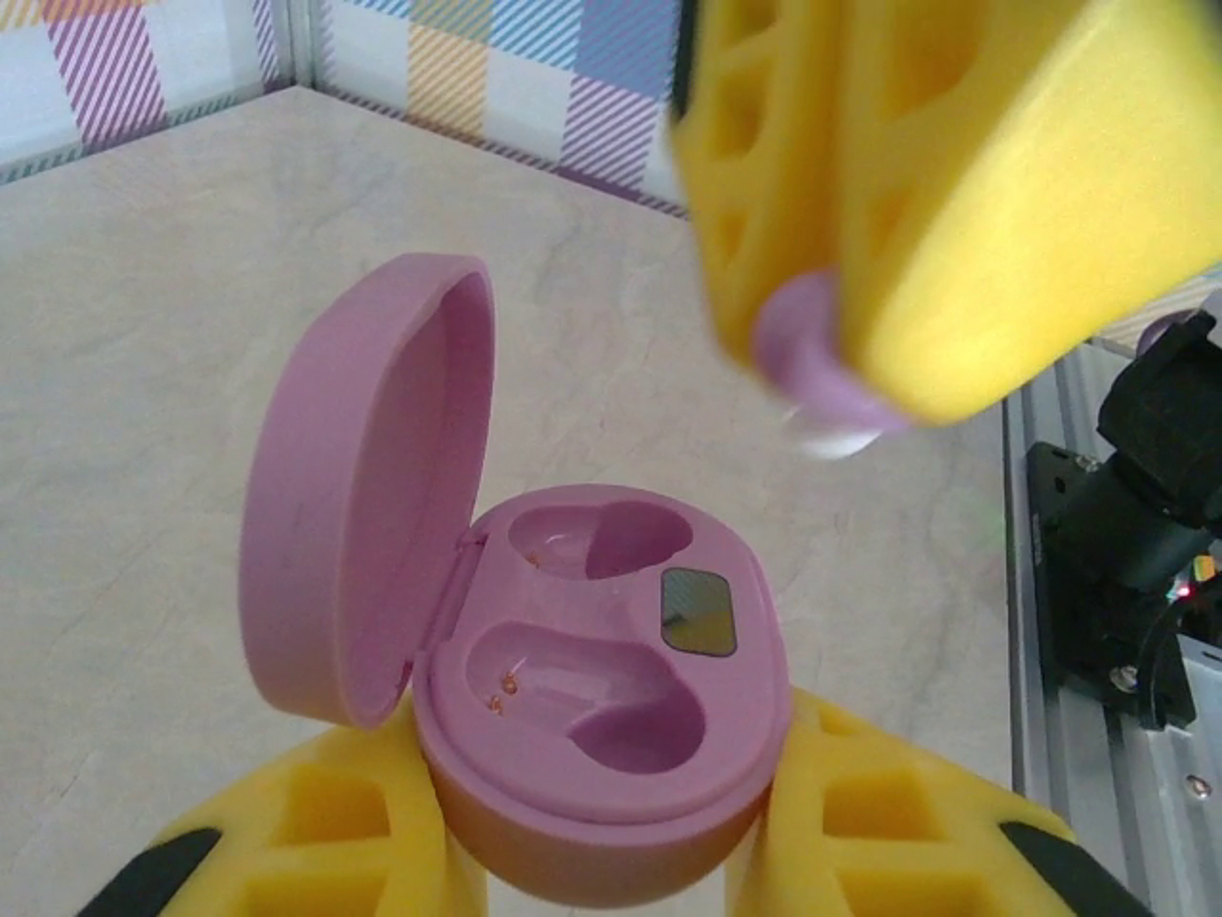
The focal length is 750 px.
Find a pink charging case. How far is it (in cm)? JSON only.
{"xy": [583, 639], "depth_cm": 8.2}
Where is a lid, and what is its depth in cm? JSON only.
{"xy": [384, 373], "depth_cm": 5.8}
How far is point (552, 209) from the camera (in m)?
0.648
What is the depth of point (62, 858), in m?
0.242
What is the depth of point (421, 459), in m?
0.097
